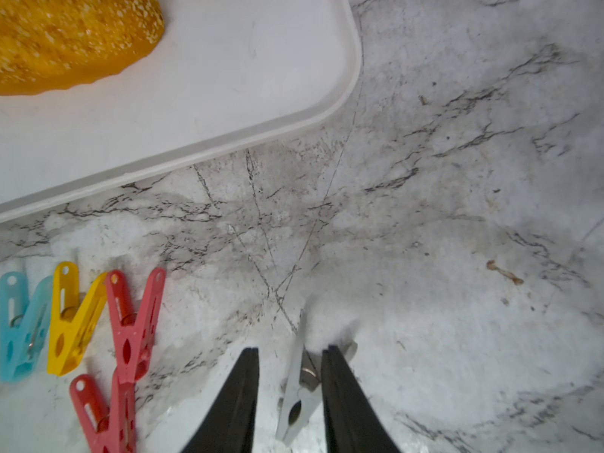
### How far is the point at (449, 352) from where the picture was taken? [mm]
132 mm.

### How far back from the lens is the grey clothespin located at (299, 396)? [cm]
13.4 cm.

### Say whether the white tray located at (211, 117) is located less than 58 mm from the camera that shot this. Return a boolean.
False

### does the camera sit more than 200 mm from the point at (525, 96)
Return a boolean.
False

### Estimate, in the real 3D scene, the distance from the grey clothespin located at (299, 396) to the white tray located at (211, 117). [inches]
5.9 in.

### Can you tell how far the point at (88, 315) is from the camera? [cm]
13.5 cm.

